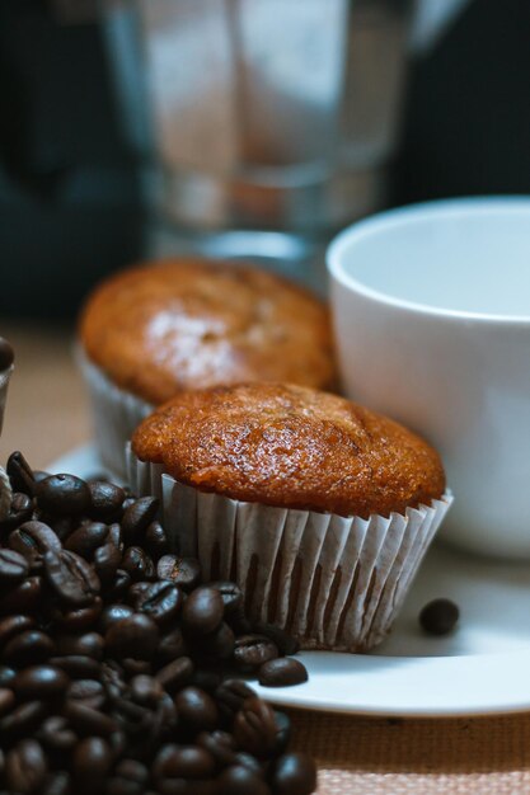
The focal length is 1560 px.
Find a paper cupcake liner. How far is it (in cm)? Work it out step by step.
Location: (299, 558)
Opposite edges: (134, 489), (406, 591)
Apparent span = sqrt((406 - 134)^2 + (591 - 489)^2) = 290 px
Actual span: about 6.5 cm
Depth = focal length * actual span / apparent span = 1560 * 6.5 / 290 = 35.0 cm
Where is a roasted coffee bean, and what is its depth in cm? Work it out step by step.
Location: (256, 728)
Opposite edges: (252, 699), (261, 757)
Apparent span = sqrt((261 - 252)^2 + (757 - 699)^2) = 59 px
Actual span: about 1.2 cm
Depth = focal length * actual span / apparent span = 1560 * 1.2 / 59 = 31.7 cm
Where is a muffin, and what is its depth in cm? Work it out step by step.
Location: (296, 504)
Opposite edges: (146, 418), (413, 570)
Apparent span = sqrt((413 - 146)^2 + (570 - 418)^2) = 307 px
Actual span: about 6.9 cm
Depth = focal length * actual span / apparent span = 1560 * 6.9 / 307 = 35.1 cm
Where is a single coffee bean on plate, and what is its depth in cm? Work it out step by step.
Location: (282, 672)
Opposite edges: (258, 674), (306, 671)
Apparent span = sqrt((306 - 258)^2 + (674 - 671)^2) = 48 px
Actual span: about 1.0 cm
Depth = focal length * actual span / apparent span = 1560 * 1.0 / 48 = 32.5 cm
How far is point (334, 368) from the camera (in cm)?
42.7
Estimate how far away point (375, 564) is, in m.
0.349
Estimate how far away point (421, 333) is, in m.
0.377
